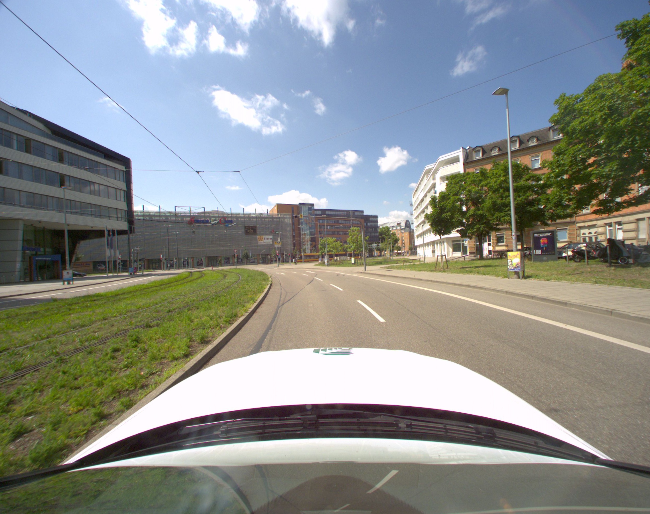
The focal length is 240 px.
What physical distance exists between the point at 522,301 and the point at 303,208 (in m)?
19.1

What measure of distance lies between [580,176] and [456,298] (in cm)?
948

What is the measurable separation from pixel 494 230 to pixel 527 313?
3146 centimetres

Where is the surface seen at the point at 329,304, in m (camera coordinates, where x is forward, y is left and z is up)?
(8.15, -0.01, -1.62)

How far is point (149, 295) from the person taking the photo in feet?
39.5

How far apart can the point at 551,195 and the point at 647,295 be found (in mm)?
9957

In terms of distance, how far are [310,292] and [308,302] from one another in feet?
8.61

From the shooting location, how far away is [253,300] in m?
8.66

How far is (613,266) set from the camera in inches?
475

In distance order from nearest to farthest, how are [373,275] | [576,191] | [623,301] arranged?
[623,301], [576,191], [373,275]

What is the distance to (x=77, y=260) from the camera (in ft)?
154

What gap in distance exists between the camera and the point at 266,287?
12587mm

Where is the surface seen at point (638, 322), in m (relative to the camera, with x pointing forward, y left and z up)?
(4.94, -6.29, -1.35)

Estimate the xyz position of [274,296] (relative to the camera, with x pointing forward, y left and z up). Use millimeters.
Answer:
(10535, 2371, -1742)

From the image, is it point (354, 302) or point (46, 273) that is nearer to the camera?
point (354, 302)

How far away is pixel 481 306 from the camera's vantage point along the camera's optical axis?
6888 mm

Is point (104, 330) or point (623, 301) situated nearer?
point (104, 330)

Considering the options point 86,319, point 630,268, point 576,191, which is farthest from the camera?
point 576,191

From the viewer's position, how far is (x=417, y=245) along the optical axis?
3142 inches

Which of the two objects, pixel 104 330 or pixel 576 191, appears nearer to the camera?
pixel 104 330

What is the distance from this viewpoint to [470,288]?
10491 mm

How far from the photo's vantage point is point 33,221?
3288 centimetres

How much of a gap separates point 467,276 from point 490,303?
22.7 feet
